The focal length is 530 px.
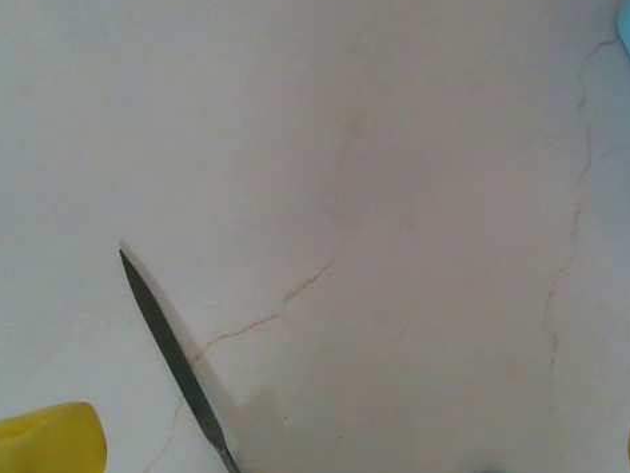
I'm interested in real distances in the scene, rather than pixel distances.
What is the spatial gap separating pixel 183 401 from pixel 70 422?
0.442ft

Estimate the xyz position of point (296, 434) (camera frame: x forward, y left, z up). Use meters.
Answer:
(0.216, 0.007, -0.081)

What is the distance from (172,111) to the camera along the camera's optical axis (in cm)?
24.8

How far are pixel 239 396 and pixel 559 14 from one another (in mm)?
250

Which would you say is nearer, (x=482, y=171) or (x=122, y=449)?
(x=122, y=449)

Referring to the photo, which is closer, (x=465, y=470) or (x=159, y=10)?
(x=465, y=470)

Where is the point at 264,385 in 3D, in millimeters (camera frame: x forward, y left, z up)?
(221, 20, -62)

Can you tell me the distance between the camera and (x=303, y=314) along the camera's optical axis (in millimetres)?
228

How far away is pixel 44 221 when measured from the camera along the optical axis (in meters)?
0.23

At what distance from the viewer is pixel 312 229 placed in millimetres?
237

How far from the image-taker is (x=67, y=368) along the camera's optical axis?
220 mm

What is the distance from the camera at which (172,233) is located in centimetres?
23.5

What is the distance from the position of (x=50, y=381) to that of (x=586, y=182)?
25.5 centimetres

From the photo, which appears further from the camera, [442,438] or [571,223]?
[571,223]

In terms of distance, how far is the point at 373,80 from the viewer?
0.838ft

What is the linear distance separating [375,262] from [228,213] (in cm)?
6.9

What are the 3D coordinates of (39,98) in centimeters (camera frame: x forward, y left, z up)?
(24.8, 12.5, 6.3)

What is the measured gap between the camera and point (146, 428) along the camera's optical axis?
0.22 metres

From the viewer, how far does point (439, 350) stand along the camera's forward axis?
226 millimetres

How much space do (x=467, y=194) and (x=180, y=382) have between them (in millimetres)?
151

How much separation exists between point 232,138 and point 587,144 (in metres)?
0.17
